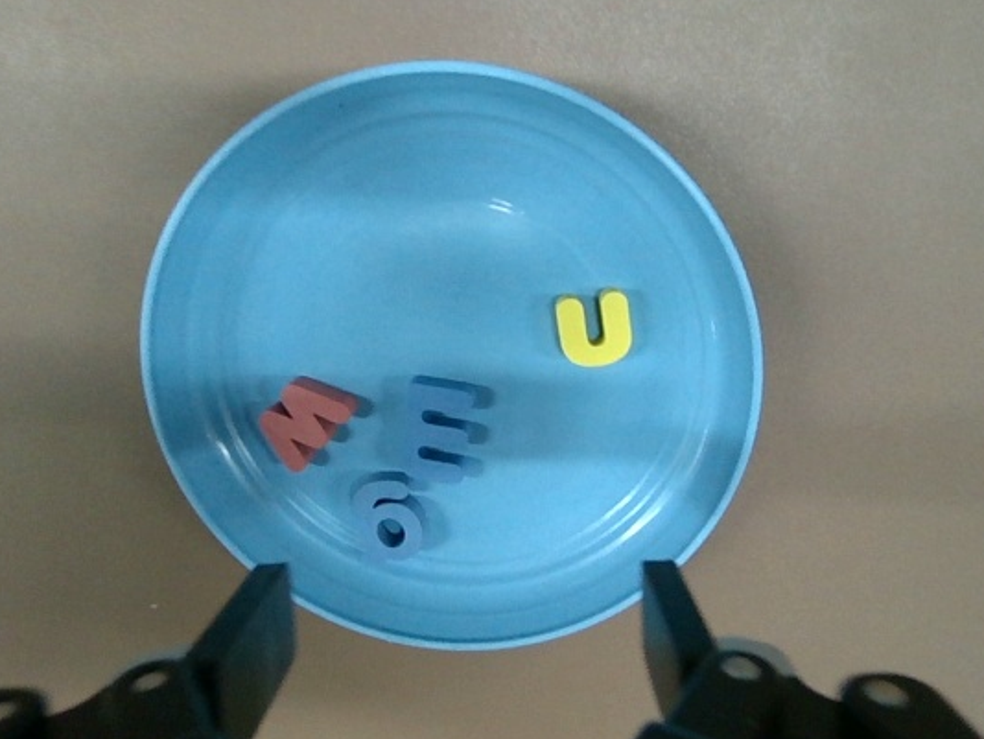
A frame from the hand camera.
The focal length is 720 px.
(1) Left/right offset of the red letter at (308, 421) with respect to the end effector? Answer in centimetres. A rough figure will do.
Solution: left 6 cm
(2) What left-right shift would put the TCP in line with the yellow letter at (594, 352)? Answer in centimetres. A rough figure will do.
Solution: right 4 cm
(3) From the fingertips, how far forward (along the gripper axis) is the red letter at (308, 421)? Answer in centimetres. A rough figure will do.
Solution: 9 cm
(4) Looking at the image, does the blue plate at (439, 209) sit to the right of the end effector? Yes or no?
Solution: no
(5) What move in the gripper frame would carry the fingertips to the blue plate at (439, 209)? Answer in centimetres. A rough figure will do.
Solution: left 1 cm / up 9 cm / forward 8 cm
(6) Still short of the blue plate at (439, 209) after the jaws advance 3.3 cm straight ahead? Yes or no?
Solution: yes
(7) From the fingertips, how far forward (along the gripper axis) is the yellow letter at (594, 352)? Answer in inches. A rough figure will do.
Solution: 3 in
